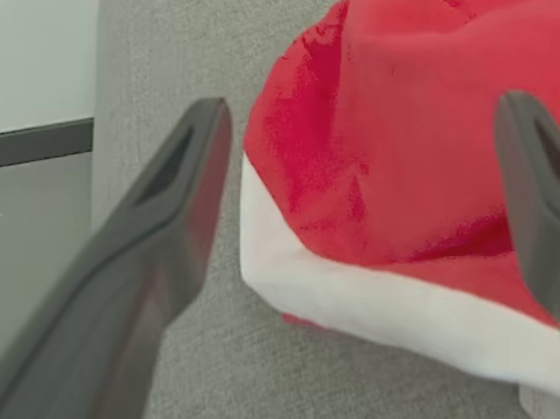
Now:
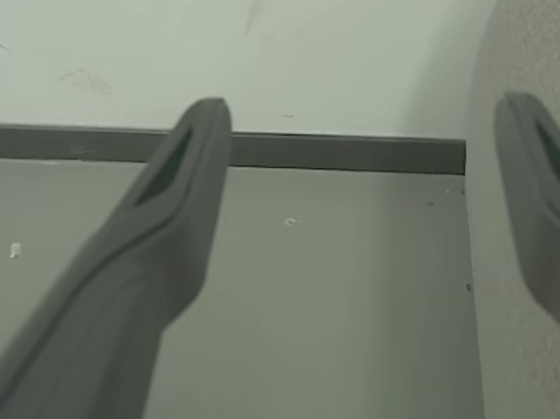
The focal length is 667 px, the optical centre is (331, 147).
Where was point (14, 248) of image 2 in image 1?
out of view
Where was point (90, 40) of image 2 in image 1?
out of view
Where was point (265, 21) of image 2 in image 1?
out of view
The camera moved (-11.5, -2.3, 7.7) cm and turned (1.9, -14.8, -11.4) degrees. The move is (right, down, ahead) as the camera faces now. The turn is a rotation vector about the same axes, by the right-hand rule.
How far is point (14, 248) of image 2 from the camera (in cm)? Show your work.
In image 1: out of view, so can't triangulate
Estimated depth ≈ 59.0 cm
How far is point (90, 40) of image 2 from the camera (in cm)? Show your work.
In image 1: out of view, so can't triangulate
Estimated depth ≈ 56.7 cm
